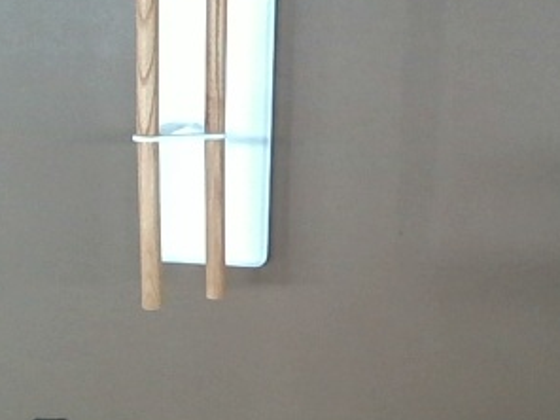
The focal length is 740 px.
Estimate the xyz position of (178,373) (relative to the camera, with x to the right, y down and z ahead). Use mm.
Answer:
(-89, 146, 669)

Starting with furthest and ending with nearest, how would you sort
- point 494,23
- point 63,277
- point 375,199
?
point 63,277, point 375,199, point 494,23

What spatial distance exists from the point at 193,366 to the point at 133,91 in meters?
0.247

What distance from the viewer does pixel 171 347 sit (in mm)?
665

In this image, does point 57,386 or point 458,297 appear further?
point 57,386

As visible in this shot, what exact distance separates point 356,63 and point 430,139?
8.7 centimetres

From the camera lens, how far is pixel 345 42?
0.595 metres

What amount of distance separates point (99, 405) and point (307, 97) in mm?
339

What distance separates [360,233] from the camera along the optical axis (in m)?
0.623

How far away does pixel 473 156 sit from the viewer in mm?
597

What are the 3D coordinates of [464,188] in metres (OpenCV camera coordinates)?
(0.155, -0.018, 0.603)

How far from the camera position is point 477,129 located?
59.3 centimetres

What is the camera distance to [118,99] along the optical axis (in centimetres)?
62.9

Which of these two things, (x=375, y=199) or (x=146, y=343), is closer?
(x=375, y=199)

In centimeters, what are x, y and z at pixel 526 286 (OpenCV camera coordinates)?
(21.0, 6.5, 61.1)

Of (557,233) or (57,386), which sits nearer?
(557,233)

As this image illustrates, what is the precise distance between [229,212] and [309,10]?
0.593 feet

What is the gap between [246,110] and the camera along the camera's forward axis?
2.001 ft

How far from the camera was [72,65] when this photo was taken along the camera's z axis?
629 millimetres

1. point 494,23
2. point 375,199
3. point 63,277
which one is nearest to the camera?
point 494,23

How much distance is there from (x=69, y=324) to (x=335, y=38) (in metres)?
0.346

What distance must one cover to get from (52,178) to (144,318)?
14.7 cm

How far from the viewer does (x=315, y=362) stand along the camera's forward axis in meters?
0.650
